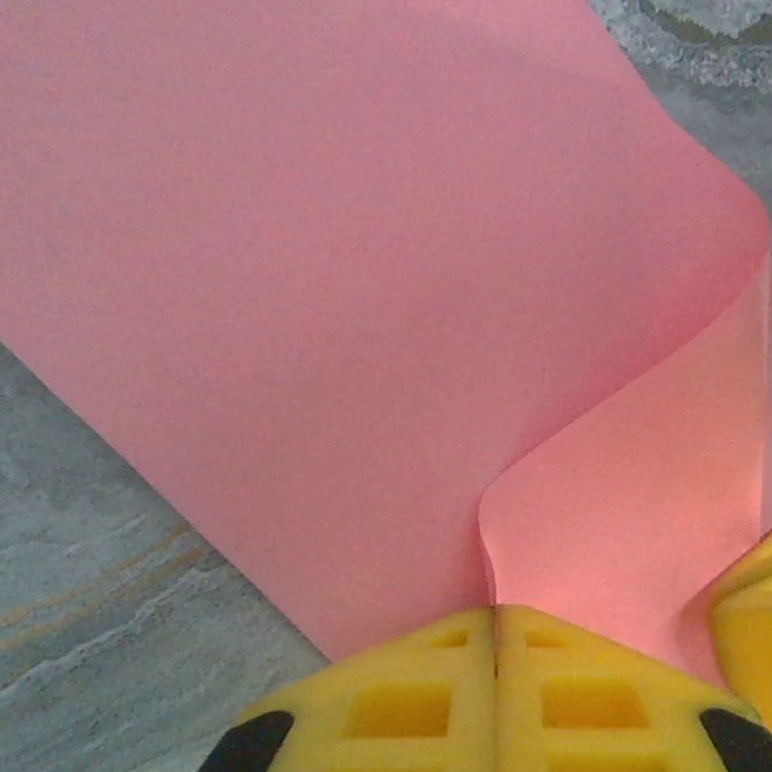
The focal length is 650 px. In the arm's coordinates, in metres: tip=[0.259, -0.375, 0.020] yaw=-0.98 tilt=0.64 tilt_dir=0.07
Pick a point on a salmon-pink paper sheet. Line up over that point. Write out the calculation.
Salmon-pink paper sheet: pixel (362, 264)
Where the gripper would land: (486, 640)
Error right in the image ~ -0.019 m
Error up in the image ~ 0.054 m
Image right, in the arm's axes = (cos(yaw), sin(yaw)) = (cos(-0.98), sin(-0.98)) = (0.557, -0.830)
Image up, in the arm's axes = (-sin(yaw), cos(yaw)) = (0.830, 0.557)
Move = error right * image right + error up * image up = -0.019 * (0.557, -0.830) + 0.054 * (0.830, 0.557) = (0.034, 0.046) m
New position = tip + move = (0.259, -0.375) + (0.034, 0.046) = (0.293, -0.329) m
Distance to move = sqrt(0.034**2 + 0.046**2) = 0.057 m
Lined up before the move (within 0.02 m)? 0.057 >= 0.02, so no
